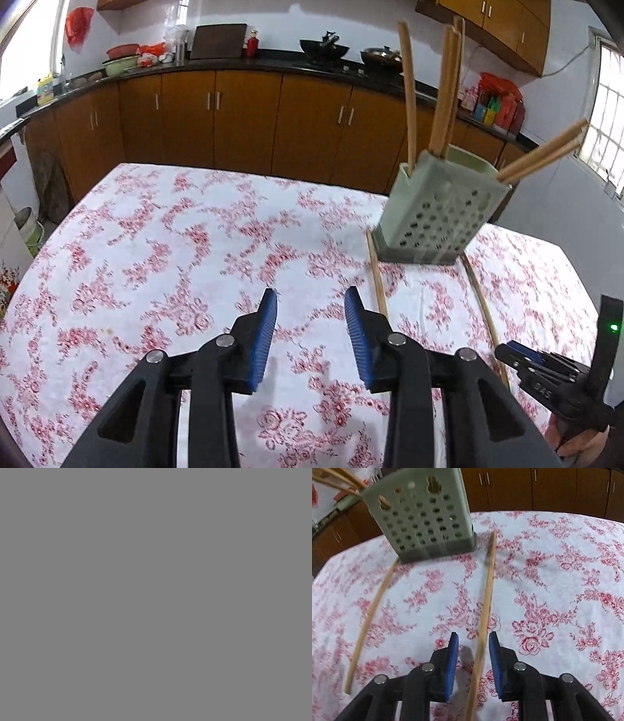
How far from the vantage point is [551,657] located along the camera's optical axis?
0.376 ft

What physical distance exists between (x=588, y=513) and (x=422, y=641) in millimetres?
1664

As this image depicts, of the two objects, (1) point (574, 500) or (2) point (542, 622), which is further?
(1) point (574, 500)

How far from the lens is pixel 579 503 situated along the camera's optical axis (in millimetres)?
973

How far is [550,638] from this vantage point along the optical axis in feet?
0.411

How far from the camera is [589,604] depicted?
134 mm

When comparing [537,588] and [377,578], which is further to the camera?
[377,578]

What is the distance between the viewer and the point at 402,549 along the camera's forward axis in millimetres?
228

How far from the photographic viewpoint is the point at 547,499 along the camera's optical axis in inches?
41.02

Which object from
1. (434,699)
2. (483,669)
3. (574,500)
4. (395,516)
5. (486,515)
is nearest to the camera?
(434,699)

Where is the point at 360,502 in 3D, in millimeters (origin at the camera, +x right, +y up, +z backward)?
(-1105, 951, -1138)

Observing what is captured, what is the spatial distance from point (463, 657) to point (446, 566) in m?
0.129

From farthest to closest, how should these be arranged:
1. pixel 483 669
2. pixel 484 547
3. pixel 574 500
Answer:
pixel 574 500 > pixel 484 547 > pixel 483 669

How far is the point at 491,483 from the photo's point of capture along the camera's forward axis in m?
1.027

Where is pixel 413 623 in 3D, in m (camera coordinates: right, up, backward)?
(-0.060, -0.032, -0.167)

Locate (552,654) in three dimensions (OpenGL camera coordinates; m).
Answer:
(0.073, -0.052, -0.116)

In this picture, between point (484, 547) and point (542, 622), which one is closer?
point (542, 622)

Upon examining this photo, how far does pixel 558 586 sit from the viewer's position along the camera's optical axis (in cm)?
15.8

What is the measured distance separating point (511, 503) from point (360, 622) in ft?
4.464

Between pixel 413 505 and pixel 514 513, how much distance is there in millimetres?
212

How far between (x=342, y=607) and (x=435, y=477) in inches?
10.19

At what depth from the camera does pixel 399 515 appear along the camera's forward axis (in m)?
0.177

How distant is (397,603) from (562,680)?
19.4 centimetres
